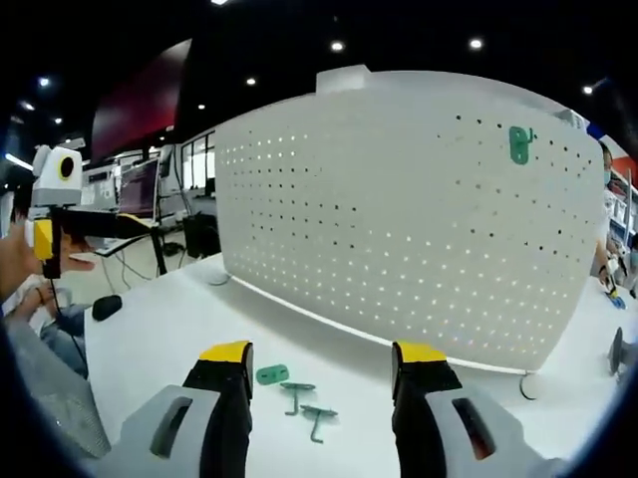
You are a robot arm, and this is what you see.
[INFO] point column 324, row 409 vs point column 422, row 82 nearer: point column 324, row 409
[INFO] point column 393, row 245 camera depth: 26 cm
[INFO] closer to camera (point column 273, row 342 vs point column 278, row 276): point column 273, row 342
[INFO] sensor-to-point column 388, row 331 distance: 30 cm
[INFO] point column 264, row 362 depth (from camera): 26 cm
